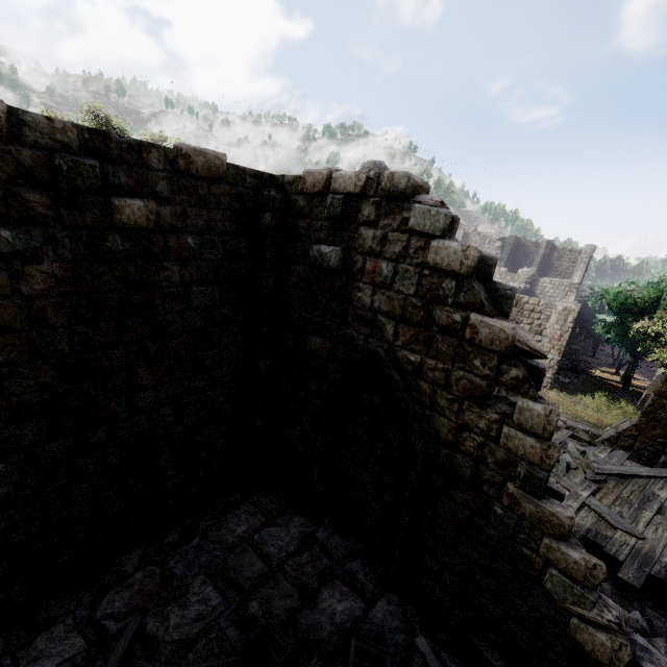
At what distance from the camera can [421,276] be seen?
16.2 ft

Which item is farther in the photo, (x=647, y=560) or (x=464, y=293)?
(x=647, y=560)

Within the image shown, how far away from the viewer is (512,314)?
78.4 feet

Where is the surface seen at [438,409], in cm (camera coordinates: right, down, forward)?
(159, 115, 508)

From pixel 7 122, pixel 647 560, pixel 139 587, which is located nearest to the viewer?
pixel 7 122

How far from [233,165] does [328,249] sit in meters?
2.11

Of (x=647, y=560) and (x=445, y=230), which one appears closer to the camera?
(x=445, y=230)

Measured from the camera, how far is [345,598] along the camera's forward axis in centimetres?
583

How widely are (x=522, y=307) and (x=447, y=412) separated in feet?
72.1

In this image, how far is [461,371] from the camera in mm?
4781

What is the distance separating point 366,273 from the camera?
5.49m

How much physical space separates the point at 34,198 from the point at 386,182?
14.4ft

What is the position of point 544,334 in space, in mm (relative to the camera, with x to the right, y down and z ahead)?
(14288, 35, 22578)

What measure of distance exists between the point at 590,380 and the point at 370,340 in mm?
30340

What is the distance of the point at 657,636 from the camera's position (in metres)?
6.15

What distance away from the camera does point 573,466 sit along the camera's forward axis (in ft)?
33.3

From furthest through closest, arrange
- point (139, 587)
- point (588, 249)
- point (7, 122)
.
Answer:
point (588, 249) > point (139, 587) > point (7, 122)

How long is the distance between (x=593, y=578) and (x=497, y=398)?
2.41 m

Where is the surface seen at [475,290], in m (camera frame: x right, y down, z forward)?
(1.93, -0.59, 4.52)

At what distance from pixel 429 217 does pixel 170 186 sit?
3769mm

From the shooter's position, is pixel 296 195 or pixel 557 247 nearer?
pixel 296 195

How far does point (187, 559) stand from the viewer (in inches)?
241

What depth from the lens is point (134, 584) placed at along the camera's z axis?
5.63 meters
